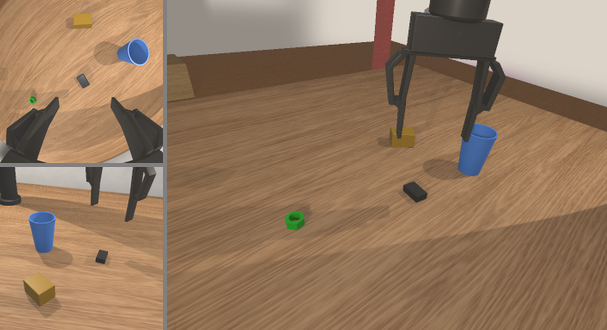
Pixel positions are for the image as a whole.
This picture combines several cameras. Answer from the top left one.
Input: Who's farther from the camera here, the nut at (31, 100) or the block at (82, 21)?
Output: the nut
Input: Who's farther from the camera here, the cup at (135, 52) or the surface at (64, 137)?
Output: the surface at (64, 137)
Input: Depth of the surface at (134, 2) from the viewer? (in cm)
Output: roughly 19.5 cm
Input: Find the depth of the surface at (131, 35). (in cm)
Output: roughly 23.5 cm
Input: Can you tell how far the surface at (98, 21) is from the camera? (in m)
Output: roughly 0.231 m
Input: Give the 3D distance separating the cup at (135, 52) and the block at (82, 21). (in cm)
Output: roughly 18.0 cm
